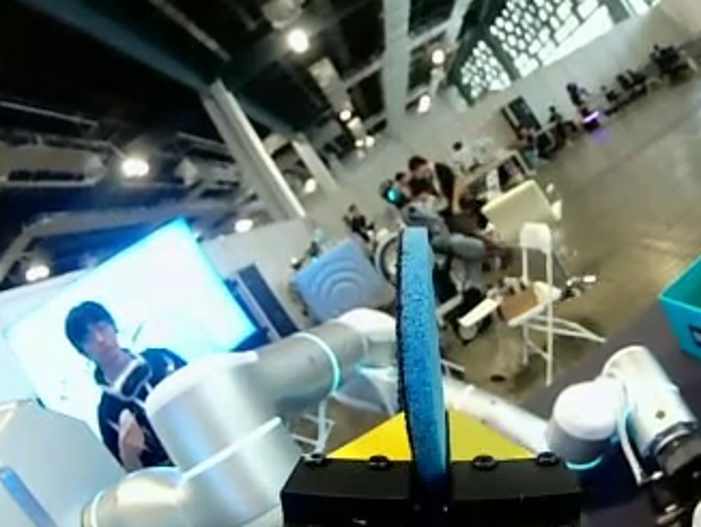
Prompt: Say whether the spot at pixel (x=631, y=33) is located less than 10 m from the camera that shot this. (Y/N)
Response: Y.

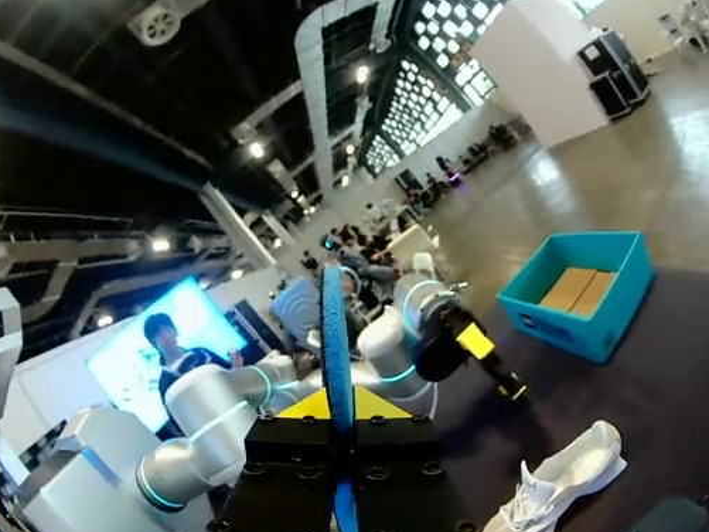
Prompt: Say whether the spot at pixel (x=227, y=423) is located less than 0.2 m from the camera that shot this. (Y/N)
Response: N.

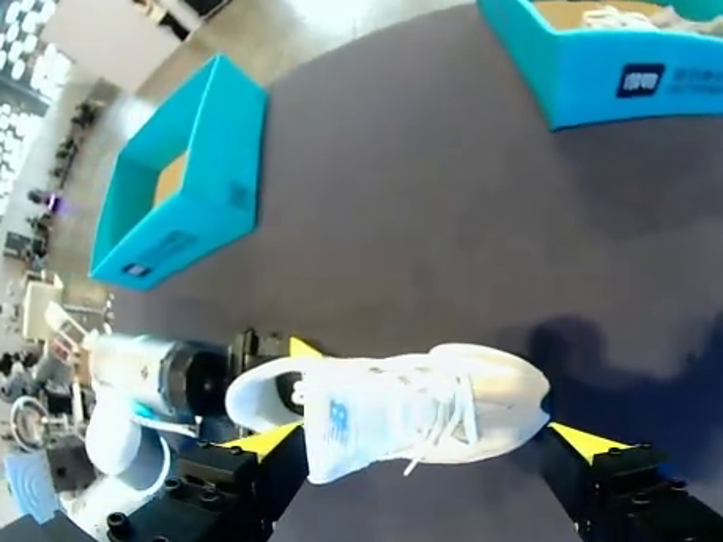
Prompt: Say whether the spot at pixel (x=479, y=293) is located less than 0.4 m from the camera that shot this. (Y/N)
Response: Y.

